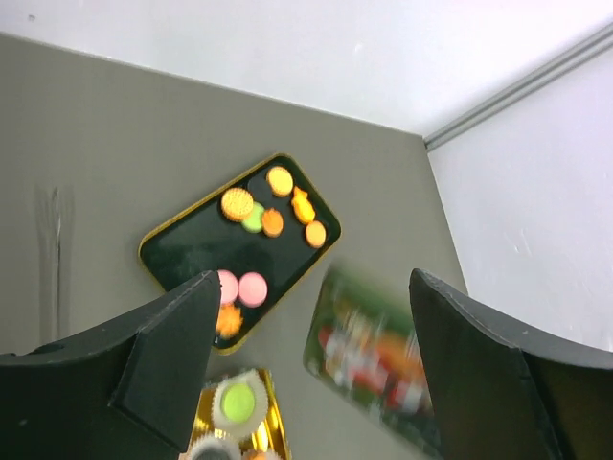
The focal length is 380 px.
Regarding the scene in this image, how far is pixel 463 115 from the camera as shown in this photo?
91.3cm

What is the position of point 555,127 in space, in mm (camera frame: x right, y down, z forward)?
(508, -214, 771)

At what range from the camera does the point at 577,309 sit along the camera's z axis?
29.10 inches

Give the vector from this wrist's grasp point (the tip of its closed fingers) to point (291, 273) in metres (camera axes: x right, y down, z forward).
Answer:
(-0.032, 0.049, 0.445)

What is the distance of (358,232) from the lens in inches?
28.23

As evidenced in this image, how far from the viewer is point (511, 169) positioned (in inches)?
33.23

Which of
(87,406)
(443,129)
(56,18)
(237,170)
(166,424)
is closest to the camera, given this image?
(87,406)

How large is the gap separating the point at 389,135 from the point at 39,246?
72.0cm

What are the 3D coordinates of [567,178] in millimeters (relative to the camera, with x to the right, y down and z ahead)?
(522, -106, 754)

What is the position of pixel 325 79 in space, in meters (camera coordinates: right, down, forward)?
(0.025, -0.275, 0.676)

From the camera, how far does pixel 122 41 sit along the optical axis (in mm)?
512

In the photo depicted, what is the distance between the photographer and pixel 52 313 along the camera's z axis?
15.80 inches

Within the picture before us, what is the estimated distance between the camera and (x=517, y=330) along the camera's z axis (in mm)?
86

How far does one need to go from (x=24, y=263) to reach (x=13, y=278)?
0.018 m

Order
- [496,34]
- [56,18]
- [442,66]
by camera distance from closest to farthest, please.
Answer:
1. [56,18]
2. [496,34]
3. [442,66]

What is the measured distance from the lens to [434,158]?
100.9 cm

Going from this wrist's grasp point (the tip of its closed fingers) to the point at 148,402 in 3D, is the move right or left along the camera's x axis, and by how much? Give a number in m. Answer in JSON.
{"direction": "left", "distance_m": 0.039}

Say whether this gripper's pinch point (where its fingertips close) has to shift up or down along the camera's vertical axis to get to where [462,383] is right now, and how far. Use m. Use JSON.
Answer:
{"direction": "down", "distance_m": 0.020}

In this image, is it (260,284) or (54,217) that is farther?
(260,284)

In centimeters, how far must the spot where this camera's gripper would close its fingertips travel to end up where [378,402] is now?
22.3

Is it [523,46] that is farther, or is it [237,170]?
[523,46]

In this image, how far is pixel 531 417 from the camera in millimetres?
66

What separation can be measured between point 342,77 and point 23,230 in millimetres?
543

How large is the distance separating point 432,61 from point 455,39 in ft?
0.184

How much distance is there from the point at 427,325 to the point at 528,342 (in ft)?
0.163

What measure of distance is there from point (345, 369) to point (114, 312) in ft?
0.929
